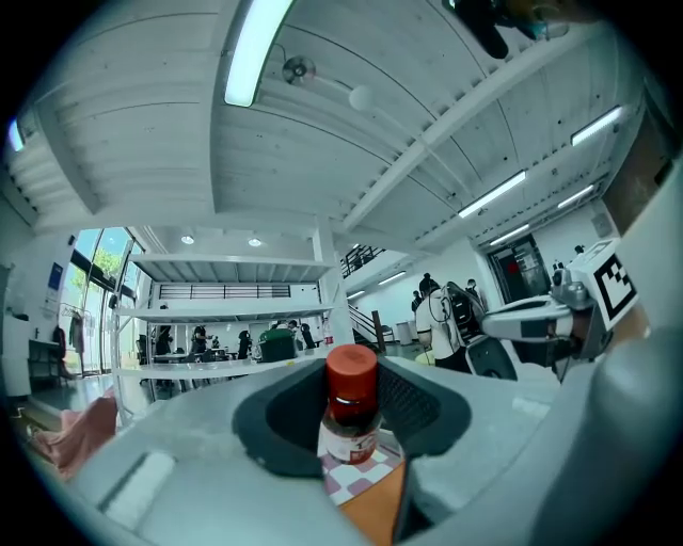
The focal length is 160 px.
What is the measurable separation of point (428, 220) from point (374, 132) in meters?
2.10

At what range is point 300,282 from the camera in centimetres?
194.0

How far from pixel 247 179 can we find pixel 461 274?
4634 mm

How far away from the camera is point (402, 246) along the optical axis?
3260 mm

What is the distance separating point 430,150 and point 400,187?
76.1 centimetres

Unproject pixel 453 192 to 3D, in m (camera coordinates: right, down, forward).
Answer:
(1.717, -1.347, 2.123)

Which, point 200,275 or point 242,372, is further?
point 200,275

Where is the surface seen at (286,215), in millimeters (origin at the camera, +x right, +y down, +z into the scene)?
(-811, -837, 2069)

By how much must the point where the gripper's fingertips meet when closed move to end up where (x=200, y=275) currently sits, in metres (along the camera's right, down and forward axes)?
(-1.395, -0.061, 1.122)

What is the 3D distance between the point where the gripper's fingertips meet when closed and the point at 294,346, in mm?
1257

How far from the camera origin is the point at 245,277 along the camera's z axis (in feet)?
4.96

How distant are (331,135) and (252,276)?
1.58m

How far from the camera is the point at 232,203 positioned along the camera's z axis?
5.566 ft

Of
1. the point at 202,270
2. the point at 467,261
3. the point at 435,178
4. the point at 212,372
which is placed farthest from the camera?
the point at 467,261

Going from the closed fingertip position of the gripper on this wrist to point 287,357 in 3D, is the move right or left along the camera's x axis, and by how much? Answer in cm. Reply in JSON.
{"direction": "left", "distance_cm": 45.5}

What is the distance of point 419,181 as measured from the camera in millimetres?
1893

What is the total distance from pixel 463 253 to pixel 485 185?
1.96 meters

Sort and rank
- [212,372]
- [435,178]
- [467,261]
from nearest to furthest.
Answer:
[212,372] → [435,178] → [467,261]

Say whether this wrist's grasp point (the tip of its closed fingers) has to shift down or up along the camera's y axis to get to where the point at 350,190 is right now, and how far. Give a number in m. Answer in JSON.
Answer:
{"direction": "up", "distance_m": 1.180}

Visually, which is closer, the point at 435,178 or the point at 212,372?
the point at 212,372

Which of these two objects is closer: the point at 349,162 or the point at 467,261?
the point at 349,162

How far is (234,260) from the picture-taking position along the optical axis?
1140mm

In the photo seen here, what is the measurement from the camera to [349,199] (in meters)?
2.12

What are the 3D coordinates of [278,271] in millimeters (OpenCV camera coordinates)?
(-663, -50, 1513)

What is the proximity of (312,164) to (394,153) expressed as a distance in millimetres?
906

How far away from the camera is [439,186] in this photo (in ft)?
6.54

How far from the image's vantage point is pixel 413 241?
351.8 centimetres
